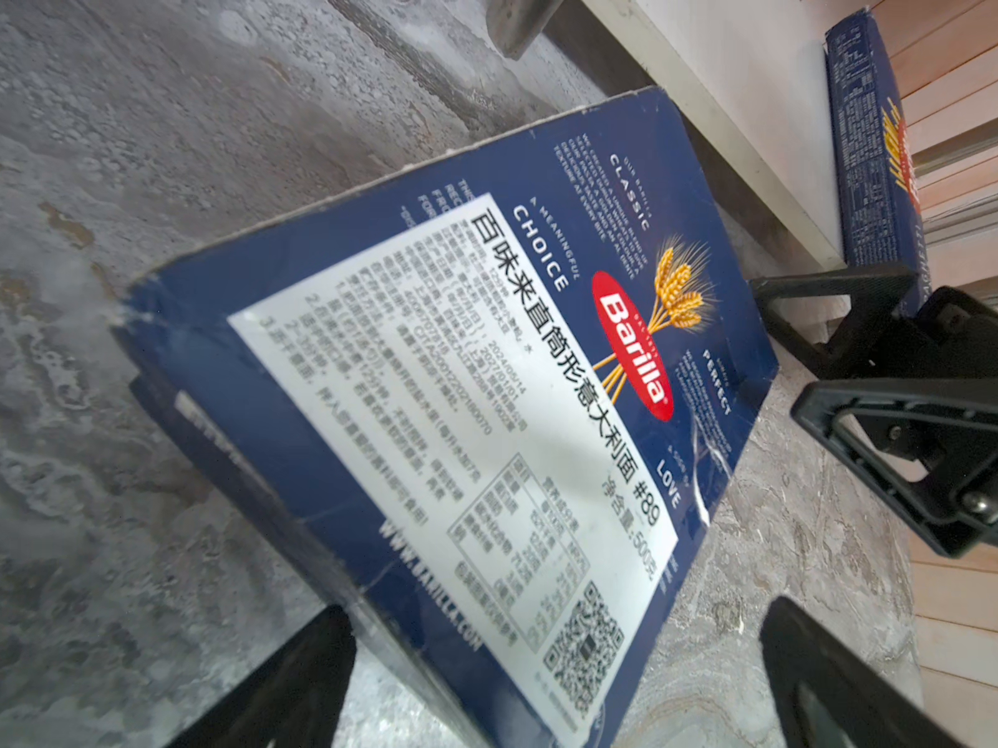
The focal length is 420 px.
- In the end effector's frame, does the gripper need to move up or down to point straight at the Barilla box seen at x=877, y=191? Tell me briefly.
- Move up.
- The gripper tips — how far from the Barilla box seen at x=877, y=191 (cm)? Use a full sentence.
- The Barilla box seen at x=877, y=191 sits 37.3 cm from the gripper's fingertips.
